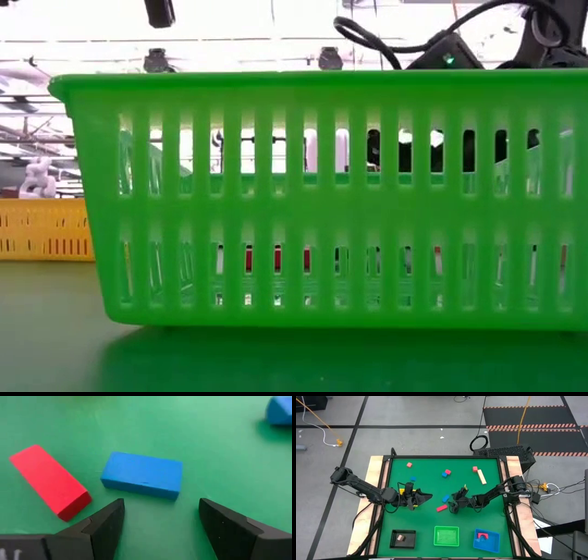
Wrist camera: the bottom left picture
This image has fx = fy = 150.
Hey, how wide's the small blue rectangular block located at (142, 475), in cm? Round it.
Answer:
roughly 3 cm
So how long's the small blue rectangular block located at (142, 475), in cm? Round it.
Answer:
roughly 6 cm
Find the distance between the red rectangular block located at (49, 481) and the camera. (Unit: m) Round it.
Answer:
roughly 0.11 m
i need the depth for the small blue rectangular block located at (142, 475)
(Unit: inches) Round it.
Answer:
roughly 4 in
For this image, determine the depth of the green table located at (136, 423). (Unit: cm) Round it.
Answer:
roughly 18 cm
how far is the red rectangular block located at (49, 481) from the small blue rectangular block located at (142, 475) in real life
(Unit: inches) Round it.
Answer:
roughly 3 in
